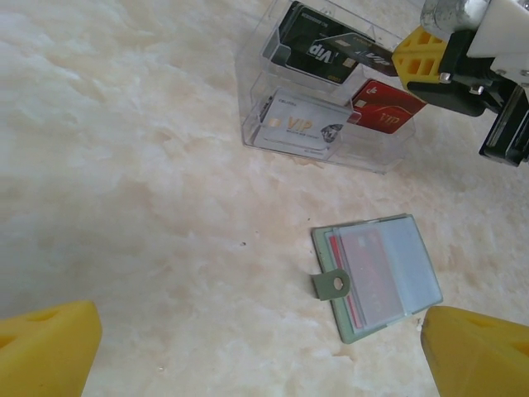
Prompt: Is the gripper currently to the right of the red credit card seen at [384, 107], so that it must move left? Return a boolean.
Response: false

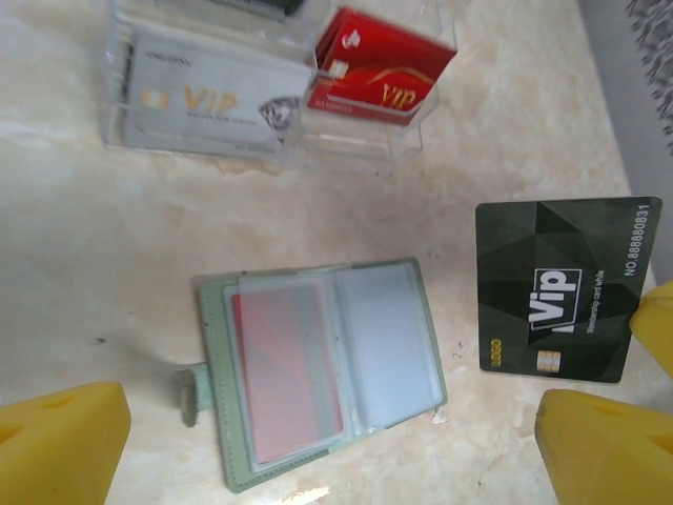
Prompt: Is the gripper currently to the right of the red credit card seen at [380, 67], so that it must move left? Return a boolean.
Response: false

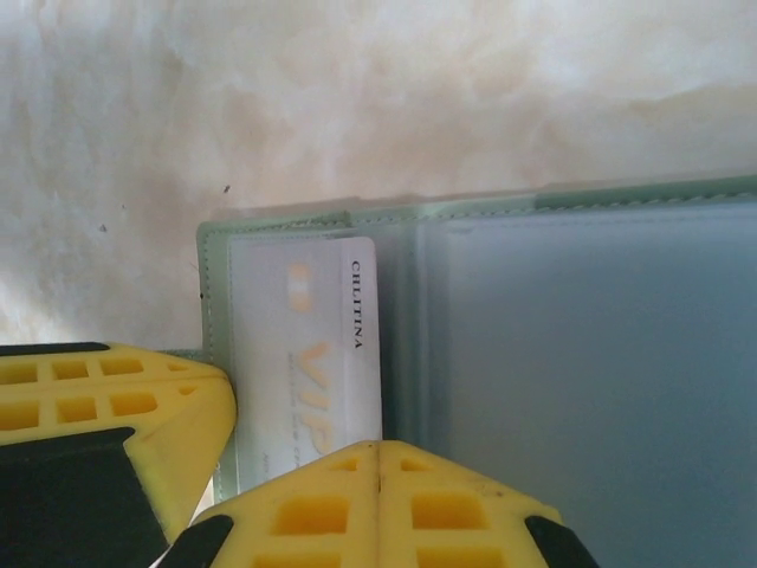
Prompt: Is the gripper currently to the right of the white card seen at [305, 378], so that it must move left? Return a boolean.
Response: true

